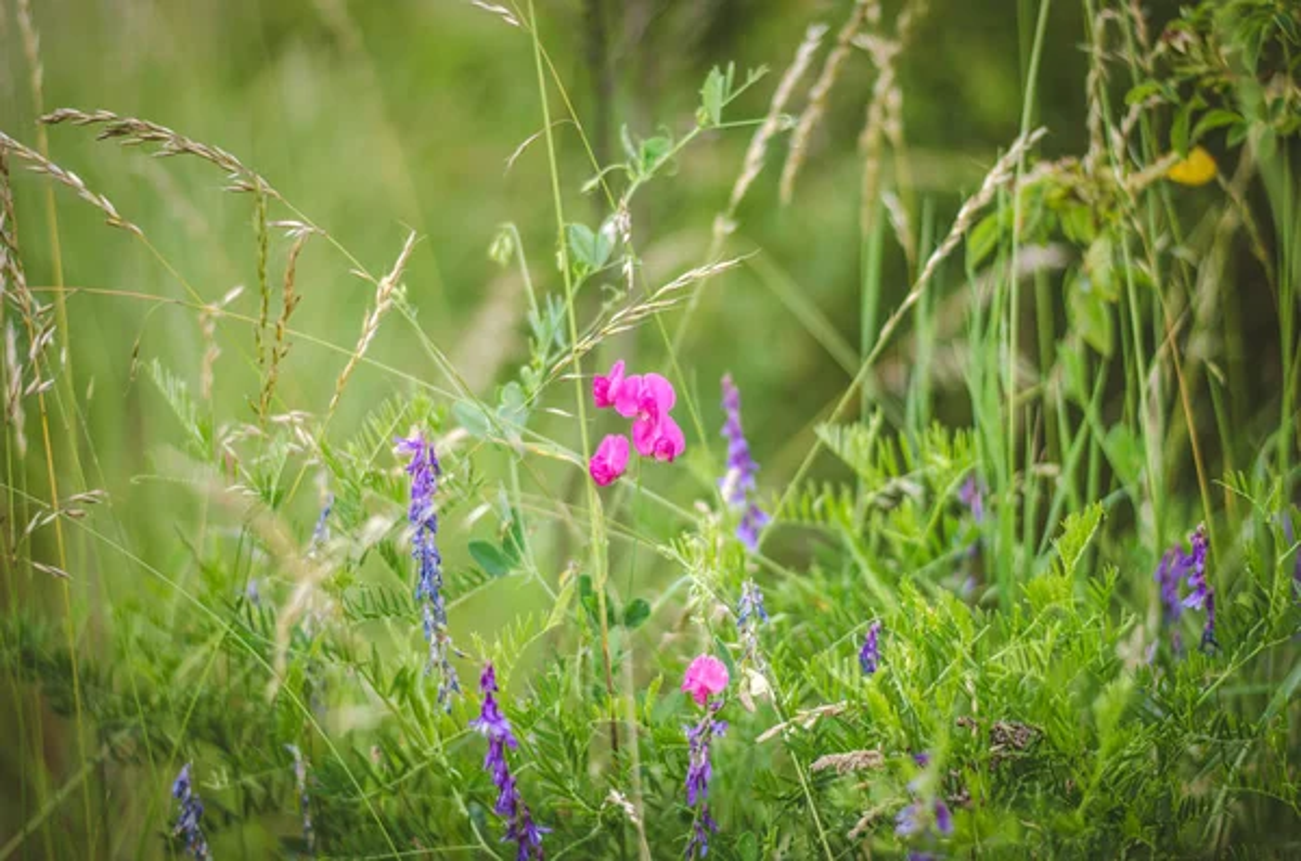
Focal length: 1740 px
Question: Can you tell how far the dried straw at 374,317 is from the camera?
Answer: The camera is 0.65 m from the dried straw at 374,317.

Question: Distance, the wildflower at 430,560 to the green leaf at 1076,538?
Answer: It's about 0.24 m.

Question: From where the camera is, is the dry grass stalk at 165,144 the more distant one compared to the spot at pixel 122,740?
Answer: no

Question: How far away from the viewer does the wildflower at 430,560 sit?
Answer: Roughly 0.65 m from the viewpoint.

